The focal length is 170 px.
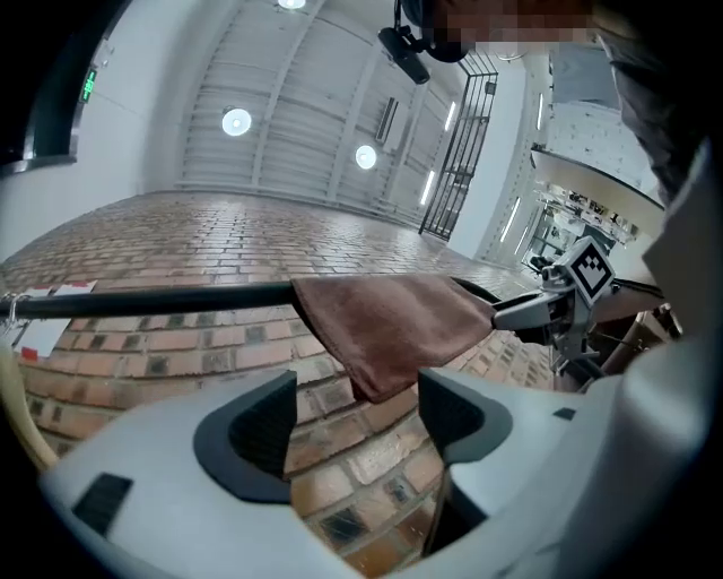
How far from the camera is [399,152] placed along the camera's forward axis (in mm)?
4411

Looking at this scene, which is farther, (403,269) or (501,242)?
(501,242)

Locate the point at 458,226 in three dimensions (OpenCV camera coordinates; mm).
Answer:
(2023, -1220, 3154)

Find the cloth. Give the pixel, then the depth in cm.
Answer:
(390, 322), 15.9 cm

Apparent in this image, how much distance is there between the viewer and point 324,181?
3.959 m

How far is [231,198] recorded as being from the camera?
188.2cm

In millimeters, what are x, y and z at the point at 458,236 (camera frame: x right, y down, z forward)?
(2018, -1006, 3178)

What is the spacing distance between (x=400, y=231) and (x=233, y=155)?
12.388 ft

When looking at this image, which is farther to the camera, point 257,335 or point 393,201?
point 393,201

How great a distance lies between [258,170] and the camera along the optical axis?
115.62 inches

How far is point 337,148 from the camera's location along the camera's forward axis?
3625 millimetres

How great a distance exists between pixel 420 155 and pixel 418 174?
0.671 m

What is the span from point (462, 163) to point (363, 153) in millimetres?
2348

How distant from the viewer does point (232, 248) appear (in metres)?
0.630

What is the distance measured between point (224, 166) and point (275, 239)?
3.605m

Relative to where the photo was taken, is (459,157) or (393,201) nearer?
(459,157)

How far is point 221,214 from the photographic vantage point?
1.068m

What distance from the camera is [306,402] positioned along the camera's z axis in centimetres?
24.3
